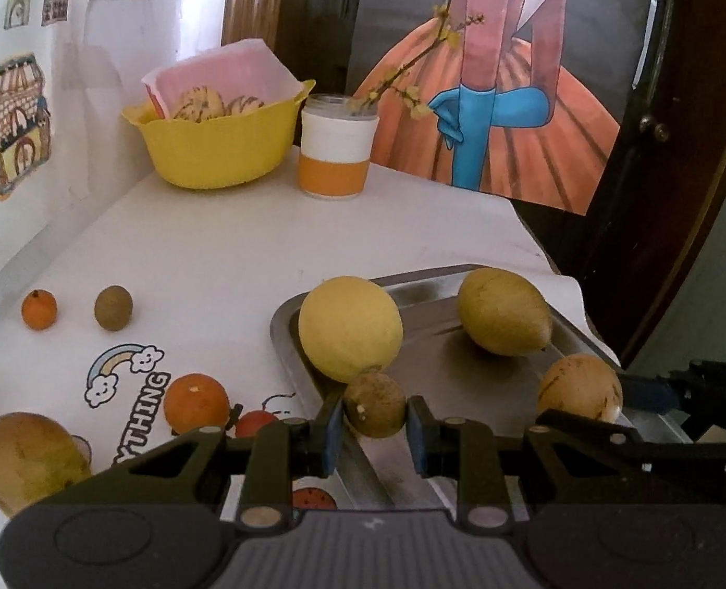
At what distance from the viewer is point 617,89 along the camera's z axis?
0.609 meters

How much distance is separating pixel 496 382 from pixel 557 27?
72.8 cm

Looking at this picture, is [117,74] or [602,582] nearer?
[602,582]

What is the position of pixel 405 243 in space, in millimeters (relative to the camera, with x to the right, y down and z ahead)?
(39, -47, 355)

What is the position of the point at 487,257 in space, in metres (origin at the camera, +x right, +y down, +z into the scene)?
(0.120, -0.037, 0.361)

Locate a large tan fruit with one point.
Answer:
(33, 461)

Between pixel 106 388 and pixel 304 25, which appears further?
pixel 304 25

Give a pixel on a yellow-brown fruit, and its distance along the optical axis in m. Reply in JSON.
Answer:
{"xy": [504, 312], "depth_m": 0.221}

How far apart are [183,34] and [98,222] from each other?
301 millimetres

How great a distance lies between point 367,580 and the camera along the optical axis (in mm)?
42

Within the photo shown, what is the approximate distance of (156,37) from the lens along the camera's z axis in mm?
350

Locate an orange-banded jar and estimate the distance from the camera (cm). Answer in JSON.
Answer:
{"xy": [333, 153], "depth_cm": 37.9}

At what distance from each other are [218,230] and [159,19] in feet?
1.033

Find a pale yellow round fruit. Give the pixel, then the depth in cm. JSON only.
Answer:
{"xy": [351, 328], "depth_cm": 18.8}

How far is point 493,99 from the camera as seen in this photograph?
0.656 metres

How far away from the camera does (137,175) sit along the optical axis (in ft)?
1.307

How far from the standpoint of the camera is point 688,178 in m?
0.571

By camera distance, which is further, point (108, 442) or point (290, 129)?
point (290, 129)

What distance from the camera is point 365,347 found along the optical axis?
186 millimetres

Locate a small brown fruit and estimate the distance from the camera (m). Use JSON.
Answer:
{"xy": [375, 403], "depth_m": 0.136}

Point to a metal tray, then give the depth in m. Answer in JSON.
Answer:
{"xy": [426, 284], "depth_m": 0.287}

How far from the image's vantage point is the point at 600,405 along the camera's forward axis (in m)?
0.148

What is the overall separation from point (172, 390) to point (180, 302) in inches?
3.93
